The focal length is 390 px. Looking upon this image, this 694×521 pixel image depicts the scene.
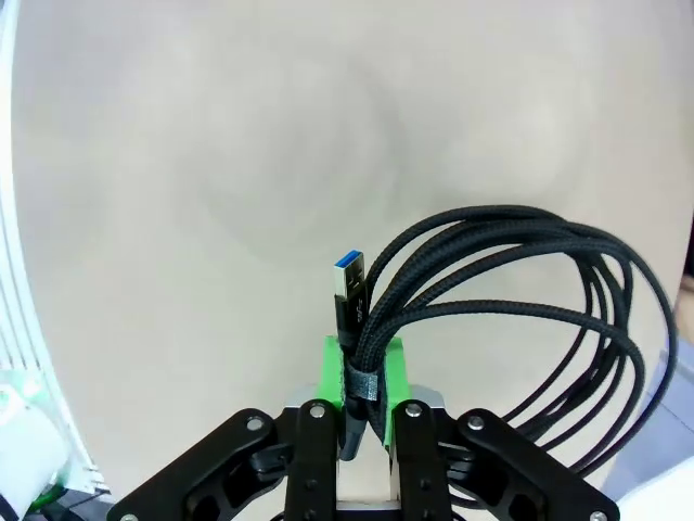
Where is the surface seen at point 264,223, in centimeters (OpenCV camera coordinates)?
(-5.3, -3.0, 24.2)

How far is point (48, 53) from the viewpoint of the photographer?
185 millimetres

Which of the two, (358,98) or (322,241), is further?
(322,241)

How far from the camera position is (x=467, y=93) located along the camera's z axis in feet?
0.75

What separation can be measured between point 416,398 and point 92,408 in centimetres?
30.2

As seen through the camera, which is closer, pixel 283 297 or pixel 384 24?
pixel 384 24

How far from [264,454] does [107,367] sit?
0.24 meters

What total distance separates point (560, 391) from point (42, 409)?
64.6cm

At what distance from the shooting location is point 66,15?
0.18 meters

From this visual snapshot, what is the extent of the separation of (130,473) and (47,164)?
0.28 m

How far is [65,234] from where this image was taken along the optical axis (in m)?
0.23

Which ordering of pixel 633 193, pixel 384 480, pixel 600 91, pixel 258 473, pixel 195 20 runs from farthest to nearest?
pixel 384 480 → pixel 633 193 → pixel 600 91 → pixel 195 20 → pixel 258 473

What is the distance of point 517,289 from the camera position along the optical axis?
27.6 centimetres

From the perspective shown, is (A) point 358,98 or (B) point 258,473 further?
(A) point 358,98

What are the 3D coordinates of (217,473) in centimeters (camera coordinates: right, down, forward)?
(-3.2, 4.9, 8.3)

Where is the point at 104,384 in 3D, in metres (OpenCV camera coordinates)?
(-0.199, 0.093, 0.267)

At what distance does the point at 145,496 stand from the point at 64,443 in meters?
0.56

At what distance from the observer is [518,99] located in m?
0.23

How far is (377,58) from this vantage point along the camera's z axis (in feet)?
0.71

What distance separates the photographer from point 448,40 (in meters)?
0.22

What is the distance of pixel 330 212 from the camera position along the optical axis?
244mm

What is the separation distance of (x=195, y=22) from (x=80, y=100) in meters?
0.09

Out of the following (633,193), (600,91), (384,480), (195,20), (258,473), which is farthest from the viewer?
(384,480)
